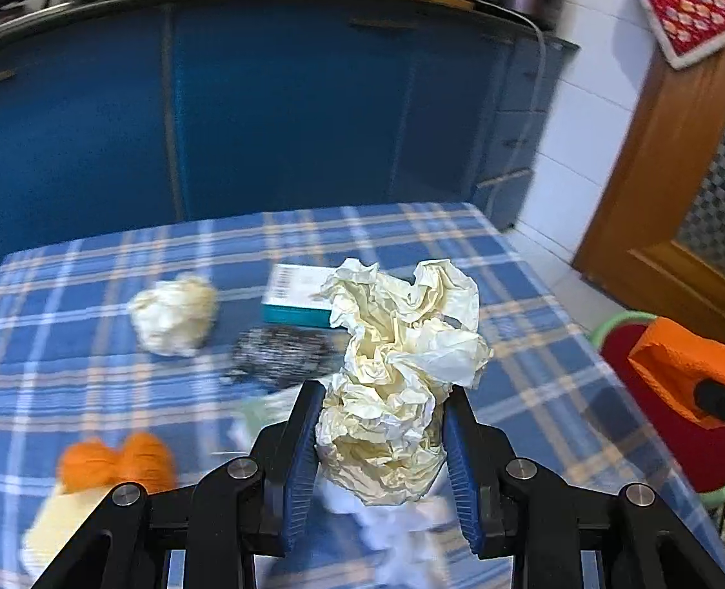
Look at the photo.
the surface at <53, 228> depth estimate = 417 mm
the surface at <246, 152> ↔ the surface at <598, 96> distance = 1149 mm
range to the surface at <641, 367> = 191 mm
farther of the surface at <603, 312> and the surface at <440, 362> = The surface at <603, 312>
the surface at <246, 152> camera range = 577 mm
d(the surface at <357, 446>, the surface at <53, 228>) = 544 mm
